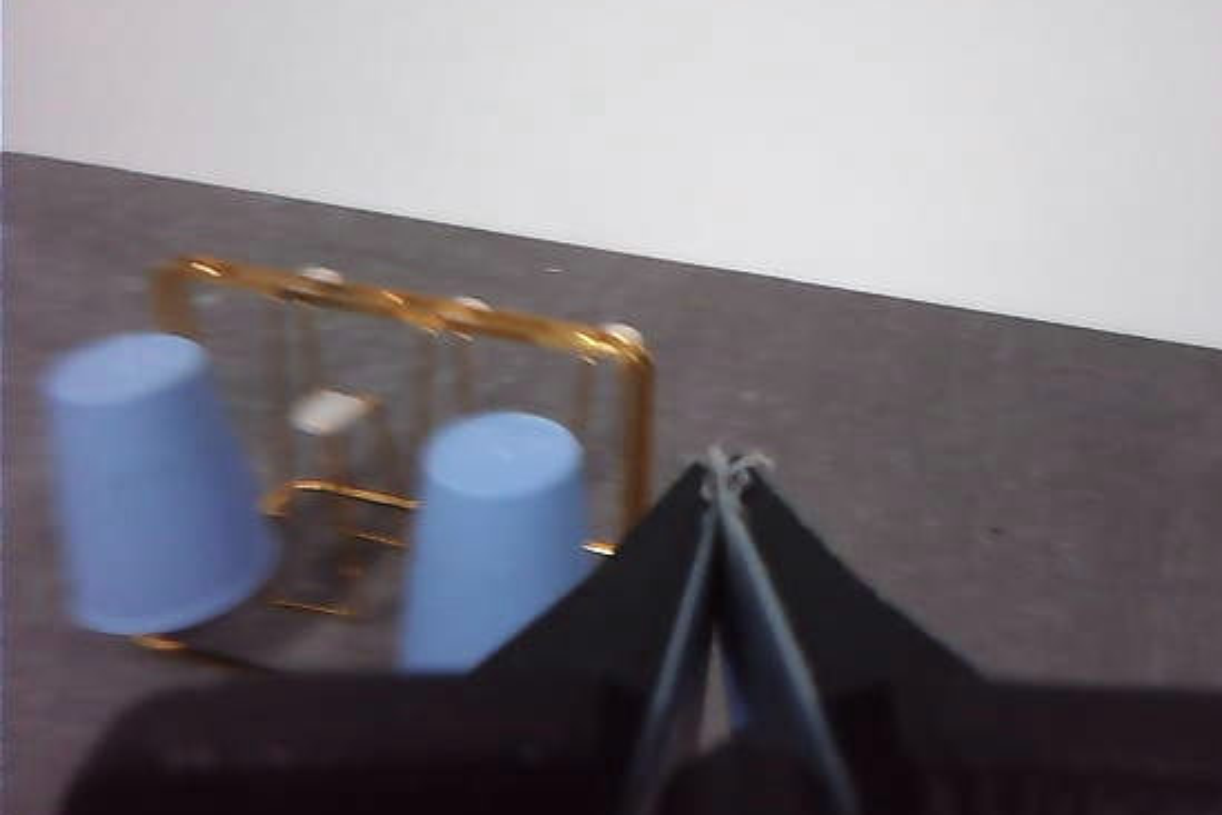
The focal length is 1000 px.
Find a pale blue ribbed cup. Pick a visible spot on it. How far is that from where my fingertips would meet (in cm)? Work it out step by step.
Where the fingertips would meet: pixel (729, 484), depth ≈ 13.4 cm
Pale blue ribbed cup: pixel (165, 537), depth ≈ 40.8 cm
Forward = object depth - fingertip depth = 40.8 - 13.4 = 27.4 cm
Right of the fingertips ≈ -22.8 cm
Down from the fingertips ≈ 7.4 cm
Total distance = sqrt(forward^2 + right^2 + down^2) = sqrt(27.4^2 + (-22.8)^2 + 7.4^2) = 36.4 cm
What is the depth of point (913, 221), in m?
0.811
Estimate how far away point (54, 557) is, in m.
0.512
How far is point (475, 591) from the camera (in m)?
0.368
